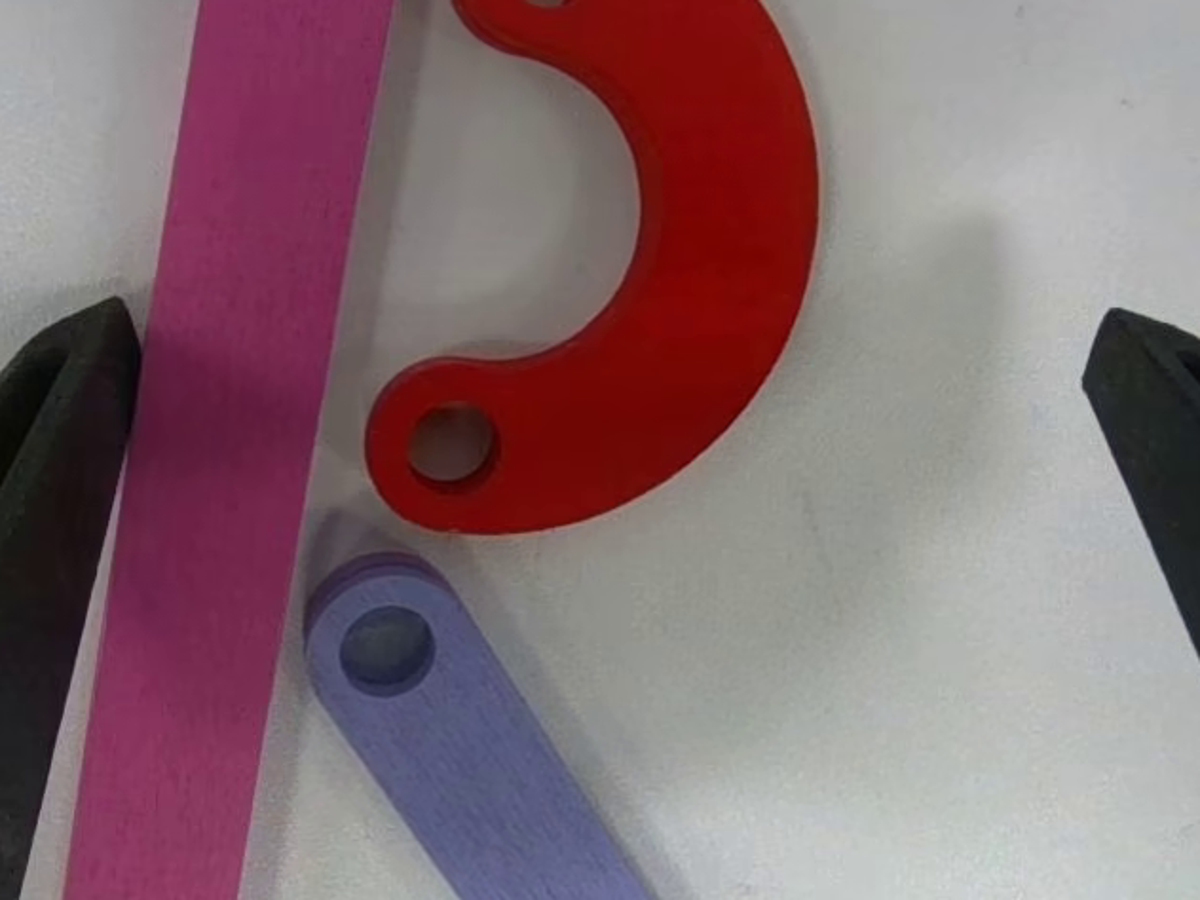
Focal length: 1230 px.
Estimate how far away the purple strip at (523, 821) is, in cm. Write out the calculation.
Real size ≈ 1.9 cm
Edge pixels: (440, 876), (580, 784)
Size in pixels = √((580 − 440)² + (876 − 784)²) = 168 px
Distance = focal length × real size ÷ size in pixels = 1230 × 1.9 ÷ 168 = 13.9 cm
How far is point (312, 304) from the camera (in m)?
0.126
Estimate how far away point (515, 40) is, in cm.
12.5
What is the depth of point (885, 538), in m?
0.151
